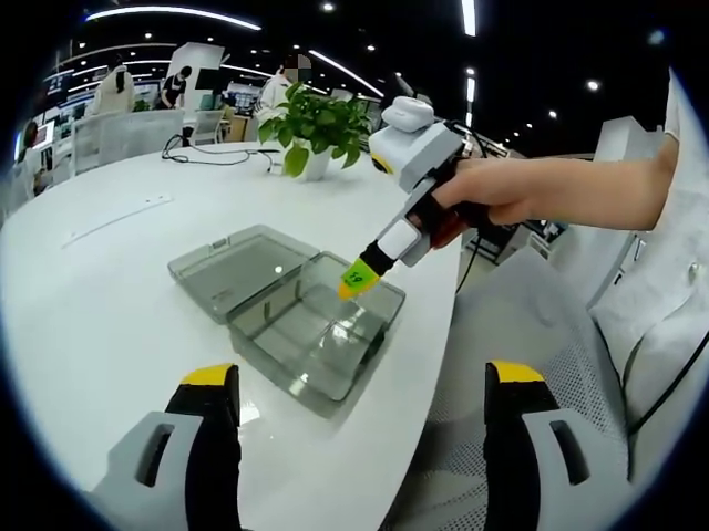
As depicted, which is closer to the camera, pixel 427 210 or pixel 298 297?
pixel 427 210

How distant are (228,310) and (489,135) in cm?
618.1

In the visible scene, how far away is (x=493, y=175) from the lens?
15.8cm

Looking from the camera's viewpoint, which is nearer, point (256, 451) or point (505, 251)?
point (256, 451)

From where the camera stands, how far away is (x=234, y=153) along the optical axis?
78.8 centimetres

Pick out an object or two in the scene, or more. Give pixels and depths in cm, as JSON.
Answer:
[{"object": "box", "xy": [278, 333], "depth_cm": 22.0}]

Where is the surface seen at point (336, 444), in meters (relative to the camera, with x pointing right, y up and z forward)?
(-0.019, -0.145, 0.146)

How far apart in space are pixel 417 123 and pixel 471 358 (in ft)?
0.876

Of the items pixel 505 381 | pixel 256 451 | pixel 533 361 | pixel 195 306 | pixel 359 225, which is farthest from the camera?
pixel 359 225

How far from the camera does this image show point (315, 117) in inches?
22.03

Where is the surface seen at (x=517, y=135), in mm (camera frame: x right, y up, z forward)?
(3639, 2964, 3853)

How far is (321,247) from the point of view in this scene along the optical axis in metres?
0.385

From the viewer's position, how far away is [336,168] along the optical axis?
0.953 metres

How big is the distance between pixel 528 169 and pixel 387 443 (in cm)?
26.4

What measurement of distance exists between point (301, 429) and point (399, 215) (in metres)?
0.192

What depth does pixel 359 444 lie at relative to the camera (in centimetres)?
15.0

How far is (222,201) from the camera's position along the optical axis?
414mm

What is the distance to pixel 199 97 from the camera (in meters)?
2.127
